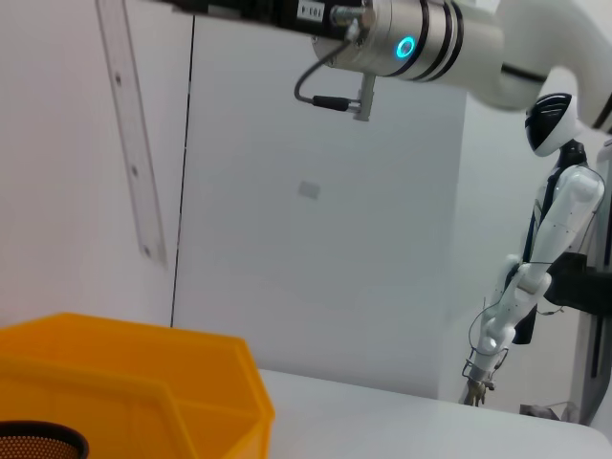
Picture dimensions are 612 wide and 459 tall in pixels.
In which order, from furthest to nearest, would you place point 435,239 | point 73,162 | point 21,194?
point 435,239
point 73,162
point 21,194

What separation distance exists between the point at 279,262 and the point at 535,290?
1139 millimetres

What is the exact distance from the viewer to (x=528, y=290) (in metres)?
1.719

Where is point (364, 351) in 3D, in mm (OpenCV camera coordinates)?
(89, 163, 798)

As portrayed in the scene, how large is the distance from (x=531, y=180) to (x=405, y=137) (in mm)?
1517

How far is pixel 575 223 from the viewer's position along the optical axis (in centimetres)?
167.3

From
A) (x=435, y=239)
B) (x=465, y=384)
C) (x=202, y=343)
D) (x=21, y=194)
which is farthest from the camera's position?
(x=465, y=384)

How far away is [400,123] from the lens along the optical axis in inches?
30.80

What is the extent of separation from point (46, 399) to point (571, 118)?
190.3 centimetres

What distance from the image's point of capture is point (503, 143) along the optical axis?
215.7cm

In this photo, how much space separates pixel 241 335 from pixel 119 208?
0.258 m

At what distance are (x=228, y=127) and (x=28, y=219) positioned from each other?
347 millimetres

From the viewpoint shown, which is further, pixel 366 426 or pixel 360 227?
pixel 360 227

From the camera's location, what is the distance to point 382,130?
2.586ft

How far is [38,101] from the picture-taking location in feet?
1.879

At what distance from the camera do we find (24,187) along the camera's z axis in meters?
0.564

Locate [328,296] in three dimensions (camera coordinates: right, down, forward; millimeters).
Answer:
(40, 90, 812)

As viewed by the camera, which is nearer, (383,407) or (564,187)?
(383,407)

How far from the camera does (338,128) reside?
31.66 inches

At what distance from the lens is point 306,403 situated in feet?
2.258

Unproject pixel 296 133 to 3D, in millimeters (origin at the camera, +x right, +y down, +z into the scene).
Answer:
(-4, -140, 820)

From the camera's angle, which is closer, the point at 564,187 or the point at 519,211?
the point at 564,187

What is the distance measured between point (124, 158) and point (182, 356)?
322 mm
